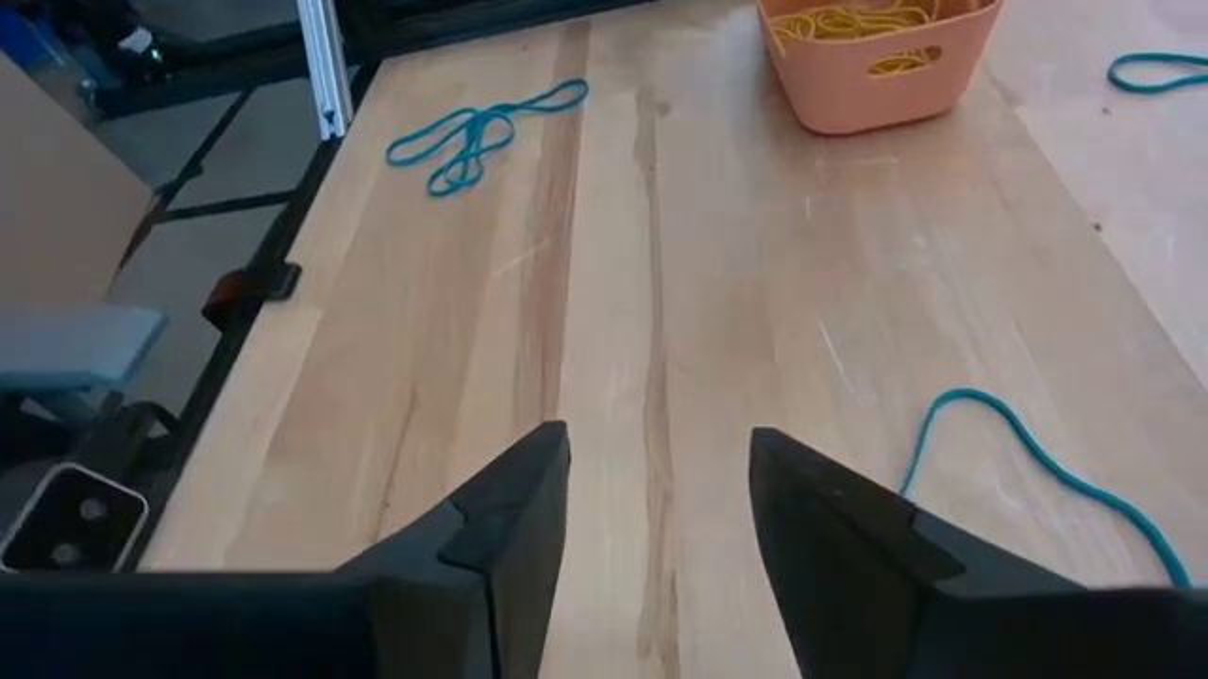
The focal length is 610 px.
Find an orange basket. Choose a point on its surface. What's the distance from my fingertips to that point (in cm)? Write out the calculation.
Where the fingertips would meet: pixel (666, 448), depth ~ 10.9 cm
Orange basket: pixel (850, 100), depth ~ 30.9 cm
Forward = object depth - fingertip depth = 30.9 - 10.9 = 20.0 cm
Right of the fingertips ~ 11.3 cm
Down from the fingertips ~ -14.2 cm
Total distance = sqrt(forward**2 + right**2 + down**2) = sqrt(20.0**2 + 11.3**2 + (-14.2)**2) = 27.0 cm
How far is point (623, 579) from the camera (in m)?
0.21
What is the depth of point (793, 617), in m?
0.09
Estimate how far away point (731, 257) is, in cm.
29.5
